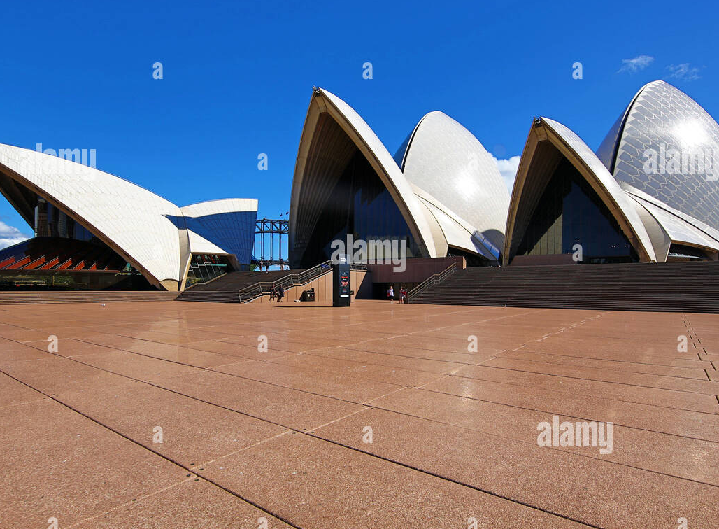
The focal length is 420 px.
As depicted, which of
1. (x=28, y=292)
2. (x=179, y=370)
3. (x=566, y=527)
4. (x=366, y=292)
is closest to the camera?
(x=566, y=527)

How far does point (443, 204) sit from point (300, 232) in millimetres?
13578

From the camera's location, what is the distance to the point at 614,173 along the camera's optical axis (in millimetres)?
34268

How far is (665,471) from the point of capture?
248 cm

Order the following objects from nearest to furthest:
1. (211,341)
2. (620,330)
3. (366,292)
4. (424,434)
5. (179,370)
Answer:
(424,434) < (179,370) < (211,341) < (620,330) < (366,292)

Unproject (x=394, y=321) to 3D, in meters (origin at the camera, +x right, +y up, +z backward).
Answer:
(1.06, -1.75, -12.50)

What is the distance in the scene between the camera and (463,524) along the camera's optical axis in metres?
1.94

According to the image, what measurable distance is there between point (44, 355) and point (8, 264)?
2867 centimetres

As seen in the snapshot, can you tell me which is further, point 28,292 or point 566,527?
point 28,292

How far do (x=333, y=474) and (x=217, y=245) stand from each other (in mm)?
35797

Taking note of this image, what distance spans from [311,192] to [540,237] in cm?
2012

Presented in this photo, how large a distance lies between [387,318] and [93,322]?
29.0 feet

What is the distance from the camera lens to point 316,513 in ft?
6.72

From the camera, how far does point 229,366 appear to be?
5.79 m

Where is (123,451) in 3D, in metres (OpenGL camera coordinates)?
(-1.65, -1.32, -2.89)

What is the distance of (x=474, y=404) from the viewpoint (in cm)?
397

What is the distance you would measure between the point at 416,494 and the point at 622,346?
6809 mm

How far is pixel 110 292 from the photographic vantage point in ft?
88.1

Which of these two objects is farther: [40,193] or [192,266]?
[192,266]

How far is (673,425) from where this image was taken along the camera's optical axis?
3.33 m

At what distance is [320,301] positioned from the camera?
26.7m

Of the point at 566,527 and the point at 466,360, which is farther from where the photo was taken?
the point at 466,360

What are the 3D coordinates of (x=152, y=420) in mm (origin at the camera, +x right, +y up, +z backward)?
(-1769, -1342, -3526)
